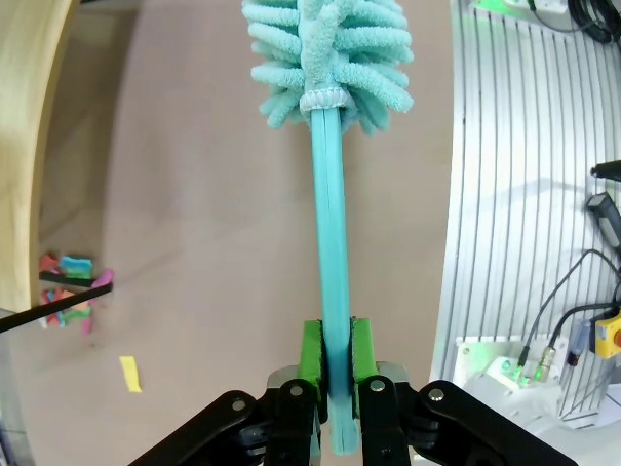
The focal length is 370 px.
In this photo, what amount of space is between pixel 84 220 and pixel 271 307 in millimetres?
259

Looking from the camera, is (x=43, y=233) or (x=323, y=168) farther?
(x=43, y=233)

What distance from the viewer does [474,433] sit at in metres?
0.080

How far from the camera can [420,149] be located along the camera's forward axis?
16.26 inches

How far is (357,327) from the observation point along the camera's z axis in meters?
0.133

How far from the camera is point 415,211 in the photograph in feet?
1.362

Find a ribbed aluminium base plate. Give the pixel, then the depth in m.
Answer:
(526,188), 0.561 m

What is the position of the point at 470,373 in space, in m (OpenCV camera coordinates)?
(0.268, 0.235, 0.556)

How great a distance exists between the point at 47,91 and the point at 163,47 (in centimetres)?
19.7

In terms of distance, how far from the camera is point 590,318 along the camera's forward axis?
1.834 feet

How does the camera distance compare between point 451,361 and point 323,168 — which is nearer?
point 323,168

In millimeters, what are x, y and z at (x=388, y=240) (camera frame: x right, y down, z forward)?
(88, 9, 416)

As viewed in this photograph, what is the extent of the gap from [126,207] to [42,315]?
0.587 ft

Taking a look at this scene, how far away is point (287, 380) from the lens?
0.113 meters

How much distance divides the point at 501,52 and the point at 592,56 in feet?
0.830

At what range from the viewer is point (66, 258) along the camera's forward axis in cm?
40.7

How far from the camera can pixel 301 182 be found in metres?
0.412

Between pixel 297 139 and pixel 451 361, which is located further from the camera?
pixel 451 361
